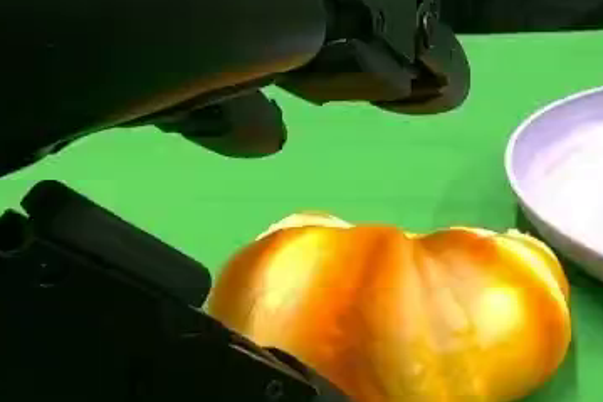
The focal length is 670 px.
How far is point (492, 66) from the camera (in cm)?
46.1
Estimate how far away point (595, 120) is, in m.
0.31
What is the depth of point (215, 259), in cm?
26.5
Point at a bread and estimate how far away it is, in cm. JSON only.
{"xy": [403, 328], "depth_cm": 15.4}
